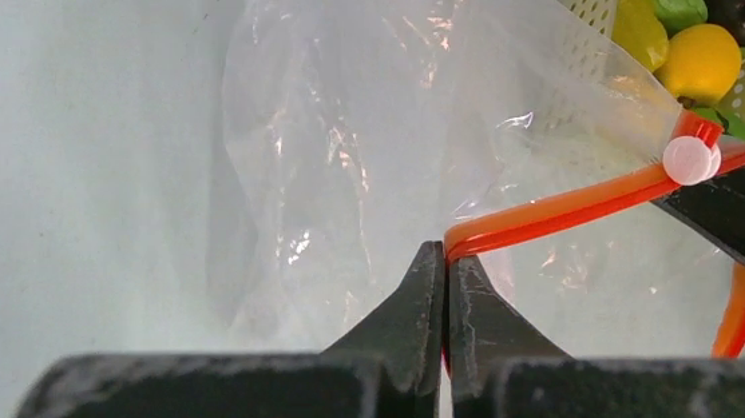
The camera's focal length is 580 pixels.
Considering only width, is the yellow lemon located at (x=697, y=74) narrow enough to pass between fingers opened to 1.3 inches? Nope
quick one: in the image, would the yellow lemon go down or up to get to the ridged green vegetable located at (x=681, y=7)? Up
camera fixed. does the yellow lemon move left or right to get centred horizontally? Left
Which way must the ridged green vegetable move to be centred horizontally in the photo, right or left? Left
